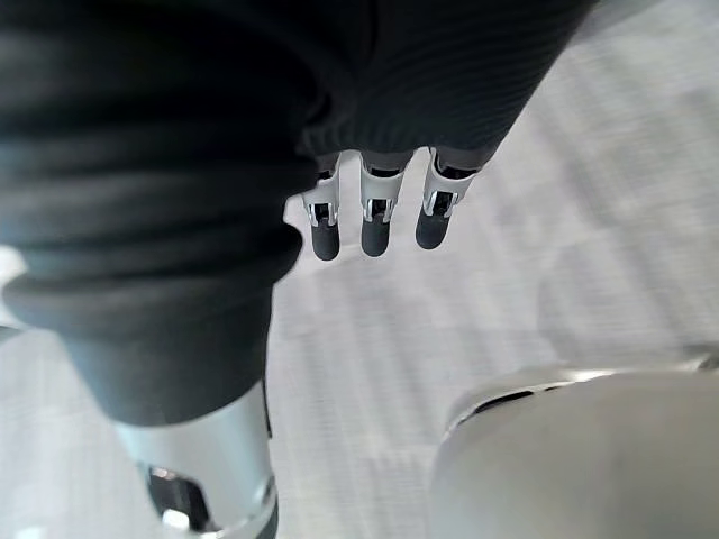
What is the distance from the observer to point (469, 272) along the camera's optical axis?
1.923ft

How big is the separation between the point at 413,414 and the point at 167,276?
57.9cm

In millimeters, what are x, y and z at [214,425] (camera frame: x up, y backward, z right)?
(-27, -64, -26)

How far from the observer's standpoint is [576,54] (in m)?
0.59

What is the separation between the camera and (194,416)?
0.203ft

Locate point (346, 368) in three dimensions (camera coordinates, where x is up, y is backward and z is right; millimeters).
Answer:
(-161, -636, -8)

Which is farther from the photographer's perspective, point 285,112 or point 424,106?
point 424,106

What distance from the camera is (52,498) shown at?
35.30 inches

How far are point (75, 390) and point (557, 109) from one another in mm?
1323

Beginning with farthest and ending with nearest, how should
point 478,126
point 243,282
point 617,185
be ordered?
1. point 617,185
2. point 478,126
3. point 243,282

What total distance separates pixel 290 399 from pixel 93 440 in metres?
0.61

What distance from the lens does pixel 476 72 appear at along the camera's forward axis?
0.214 ft

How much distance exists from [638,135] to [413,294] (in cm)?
43.5

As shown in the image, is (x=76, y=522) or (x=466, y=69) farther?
(x=76, y=522)

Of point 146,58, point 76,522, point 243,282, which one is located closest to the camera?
point 146,58

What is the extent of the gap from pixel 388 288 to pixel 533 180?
308 millimetres

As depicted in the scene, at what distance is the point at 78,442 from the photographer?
89.8 centimetres

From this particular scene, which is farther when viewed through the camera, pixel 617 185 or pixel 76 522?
pixel 76 522

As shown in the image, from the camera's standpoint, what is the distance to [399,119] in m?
0.08

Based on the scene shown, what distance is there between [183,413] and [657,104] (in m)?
0.77

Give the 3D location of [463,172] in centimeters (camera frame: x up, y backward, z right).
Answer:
(4.4, -13.4, 4.4)

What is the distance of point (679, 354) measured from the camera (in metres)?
0.46

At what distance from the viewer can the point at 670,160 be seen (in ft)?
1.68
